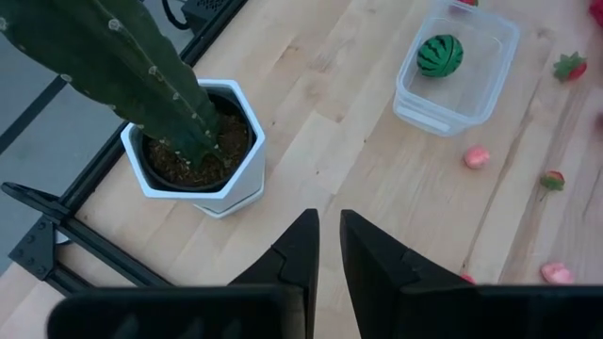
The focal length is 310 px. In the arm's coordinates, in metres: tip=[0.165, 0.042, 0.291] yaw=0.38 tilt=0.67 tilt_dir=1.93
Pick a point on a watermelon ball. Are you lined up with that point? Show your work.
Watermelon ball: at (440, 51)
Spot straight below the gripper: (309, 260)
Error right in the image ~ 0.191 m
Error up in the image ~ 0.289 m
Image right, in the arm's axes = (cos(yaw), sin(yaw)) = (cos(0.38), sin(0.38)) = (0.929, 0.371)
Image up, in the arm's axes = (-sin(yaw), cos(yaw)) = (-0.371, 0.929)
Move = error right * image right + error up * image up = 0.191 * (0.929, 0.371) + 0.289 * (-0.371, 0.929) = (0.070, 0.339) m
Goal = tip + move = (0.165, 0.042) + (0.070, 0.339) = (0.235, 0.381) m
Length of the move = sqrt(0.070**2 + 0.339**2) = 0.346 m
Lined up (within 0.02 m)? 0.346 >= 0.02, so no
